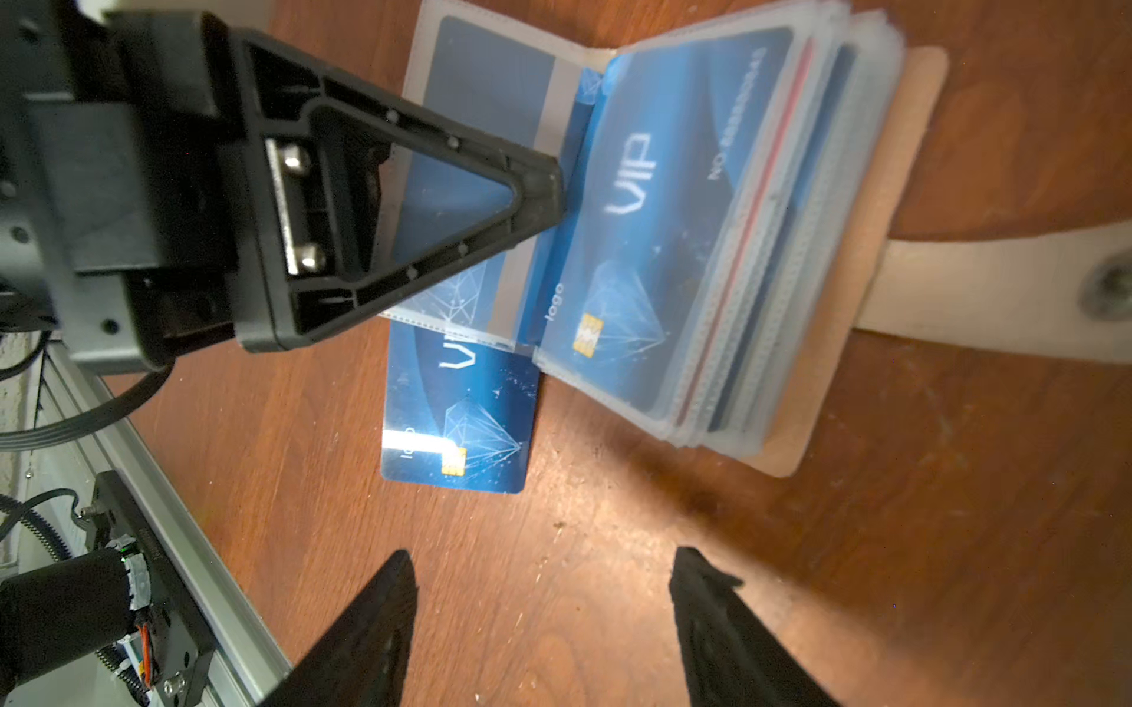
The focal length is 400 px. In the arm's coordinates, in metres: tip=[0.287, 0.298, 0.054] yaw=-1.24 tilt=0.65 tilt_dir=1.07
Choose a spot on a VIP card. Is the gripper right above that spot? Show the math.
VIP card: at (649, 203)
Where the gripper would land: (609, 507)
Offset right in the picture ≈ 0.020 m
Offset up in the picture ≈ 0.085 m
Picture right, in the arm's axes = (cos(yaw), sin(yaw)) = (cos(-1.24), sin(-1.24)) = (0.325, -0.946)
Picture up, in the arm's axes = (-sin(yaw), cos(yaw)) = (0.946, 0.325)
Move = offset right × picture right + offset up × picture up = 0.020 × (0.325, -0.946) + 0.085 × (0.946, 0.325) = (0.087, 0.009) m
New position = tip + move = (0.287, 0.298) + (0.087, 0.009) = (0.374, 0.307) m
Distance to move = √(0.087² + 0.009²) = 0.087 m
Lined up (within 0.02 m)? 0.087 ≥ 0.02, so no
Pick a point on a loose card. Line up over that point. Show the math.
Loose card: at (460, 429)
Where the gripper would land: (609, 507)
Offset right in the picture ≈ -0.054 m
Offset up in the picture ≈ 0.022 m
Picture right, in the arm's axes = (cos(yaw), sin(yaw)) = (cos(-1.24), sin(-1.24)) = (0.325, -0.946)
Picture up, in the arm's axes = (-sin(yaw), cos(yaw)) = (0.946, 0.325)
Move = offset right × picture right + offset up × picture up = -0.054 × (0.325, -0.946) + 0.022 × (0.946, 0.325) = (0.003, 0.058) m
New position = tip + move = (0.287, 0.298) + (0.003, 0.058) = (0.290, 0.356) m
Distance to move = √(0.003² + 0.058²) = 0.058 m
Lined up before moving (within 0.02 m)? 0.058 ≥ 0.02, so no
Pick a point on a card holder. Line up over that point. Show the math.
Card holder: at (856, 256)
Where the gripper would land: (609, 507)
Offset right in the picture ≈ 0.066 m
Offset up in the picture ≈ 0.073 m
Picture right, in the arm's axes = (cos(yaw), sin(yaw)) = (cos(-1.24), sin(-1.24)) = (0.325, -0.946)
Picture up, in the arm's axes = (-sin(yaw), cos(yaw)) = (0.946, 0.325)
Move = offset right × picture right + offset up × picture up = 0.066 × (0.325, -0.946) + 0.073 × (0.946, 0.325) = (0.091, -0.039) m
New position = tip + move = (0.287, 0.298) + (0.091, -0.039) = (0.378, 0.259) m
Distance to move = √(0.091² + (-0.039)²) = 0.099 m
Lined up before moving (within 0.02 m)? 0.099 ≥ 0.02, so no
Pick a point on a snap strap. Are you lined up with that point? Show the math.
Snap strap: at (1010, 293)
Where the gripper would land: (609, 507)
Offset right in the picture ≈ 0.094 m
Offset up in the picture ≈ 0.063 m
Picture right, in the arm's axes = (cos(yaw), sin(yaw)) = (cos(-1.24), sin(-1.24)) = (0.325, -0.946)
Picture up, in the arm's axes = (-sin(yaw), cos(yaw)) = (0.946, 0.325)
Move = offset right × picture right + offset up × picture up = 0.094 × (0.325, -0.946) + 0.063 × (0.946, 0.325) = (0.090, -0.068) m
New position = tip + move = (0.287, 0.298) + (0.090, -0.068) = (0.377, 0.230) m
Distance to move = √(0.090² + (-0.068)²) = 0.113 m
Lined up (within 0.02 m)? 0.113 ≥ 0.02, so no
